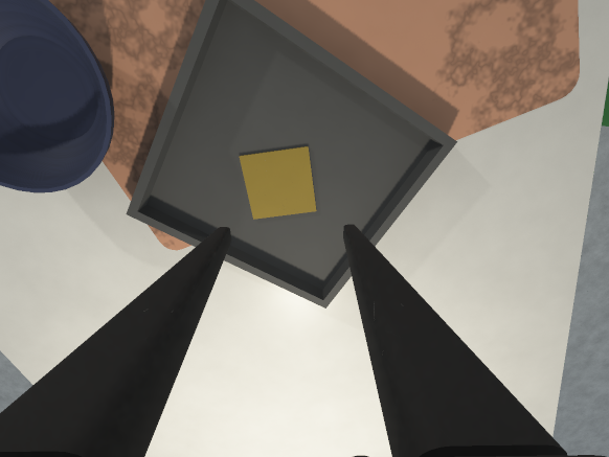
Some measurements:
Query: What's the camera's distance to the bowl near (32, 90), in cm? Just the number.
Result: 21.5
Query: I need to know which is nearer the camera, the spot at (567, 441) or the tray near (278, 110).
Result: tray near (278, 110)
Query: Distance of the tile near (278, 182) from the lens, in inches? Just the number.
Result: 9.7
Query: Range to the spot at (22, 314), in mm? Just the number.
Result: 311
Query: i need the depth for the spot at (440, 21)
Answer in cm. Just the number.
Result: 20.2
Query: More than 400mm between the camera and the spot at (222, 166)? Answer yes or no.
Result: no
